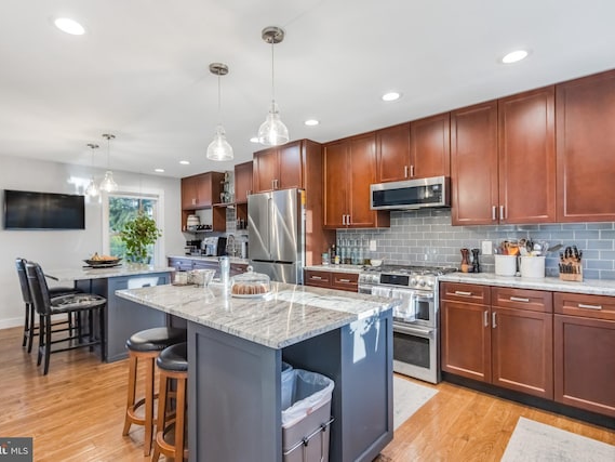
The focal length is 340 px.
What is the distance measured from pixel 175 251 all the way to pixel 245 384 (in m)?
5.58

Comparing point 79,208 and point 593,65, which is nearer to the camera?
point 593,65

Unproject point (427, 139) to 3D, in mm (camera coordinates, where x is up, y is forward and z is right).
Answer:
(904, 3316, 1180)

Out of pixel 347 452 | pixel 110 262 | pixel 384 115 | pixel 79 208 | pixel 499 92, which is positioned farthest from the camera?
pixel 79 208

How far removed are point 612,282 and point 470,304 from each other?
3.16 ft

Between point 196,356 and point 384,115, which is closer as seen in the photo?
point 196,356

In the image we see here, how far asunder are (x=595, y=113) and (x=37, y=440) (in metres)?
4.38

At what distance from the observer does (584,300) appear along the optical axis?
2.29m

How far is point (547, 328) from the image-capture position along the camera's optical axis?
242cm

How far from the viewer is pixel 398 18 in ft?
5.87

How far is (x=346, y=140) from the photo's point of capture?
3.98m

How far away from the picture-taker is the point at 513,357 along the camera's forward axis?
101 inches

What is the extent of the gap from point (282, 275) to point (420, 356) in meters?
1.77

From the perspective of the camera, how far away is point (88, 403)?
8.42ft

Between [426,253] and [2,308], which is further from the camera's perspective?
[2,308]

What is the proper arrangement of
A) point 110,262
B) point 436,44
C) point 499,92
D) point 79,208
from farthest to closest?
1. point 79,208
2. point 110,262
3. point 499,92
4. point 436,44

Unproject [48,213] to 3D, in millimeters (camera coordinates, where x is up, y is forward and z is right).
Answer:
(252, 4837, -3770)

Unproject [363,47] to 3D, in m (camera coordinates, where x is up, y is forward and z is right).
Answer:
(1.12, 2.05, 0.34)

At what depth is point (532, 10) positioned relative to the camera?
5.68 feet

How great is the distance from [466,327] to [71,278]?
3613 mm

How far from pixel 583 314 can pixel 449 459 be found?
52.6 inches

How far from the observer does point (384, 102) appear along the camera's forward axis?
115 inches

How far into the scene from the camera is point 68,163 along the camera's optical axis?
5092mm
